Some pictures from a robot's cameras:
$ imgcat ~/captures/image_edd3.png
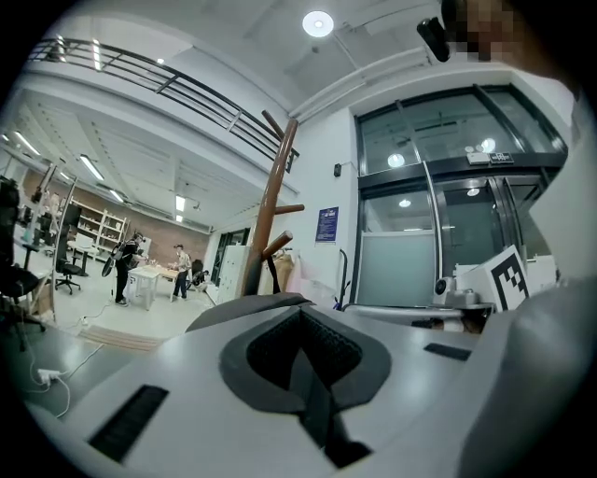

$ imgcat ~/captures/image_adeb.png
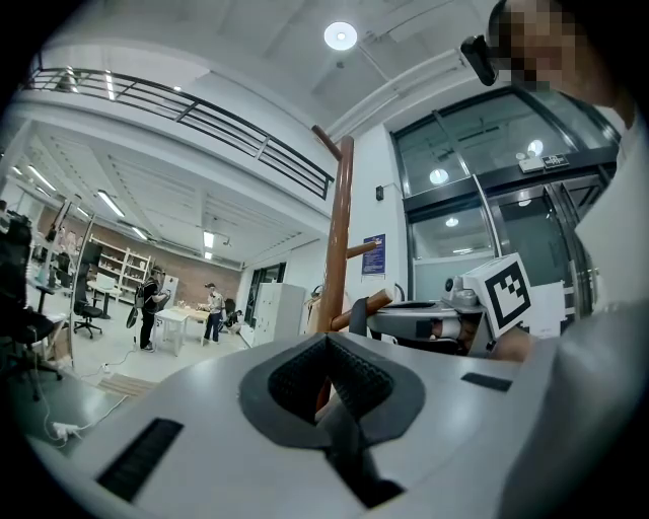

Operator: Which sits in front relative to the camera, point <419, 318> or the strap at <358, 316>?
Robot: Point <419, 318>, by the look of it.
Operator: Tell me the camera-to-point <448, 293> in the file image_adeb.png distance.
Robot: The camera is 0.16 m from point <448, 293> in the file image_adeb.png.
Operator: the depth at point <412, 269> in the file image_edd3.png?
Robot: It's about 1.30 m away.
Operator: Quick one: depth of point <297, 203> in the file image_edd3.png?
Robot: Its depth is about 2.38 m.
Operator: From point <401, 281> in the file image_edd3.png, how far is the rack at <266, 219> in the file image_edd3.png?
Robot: My estimate is 1.71 m.
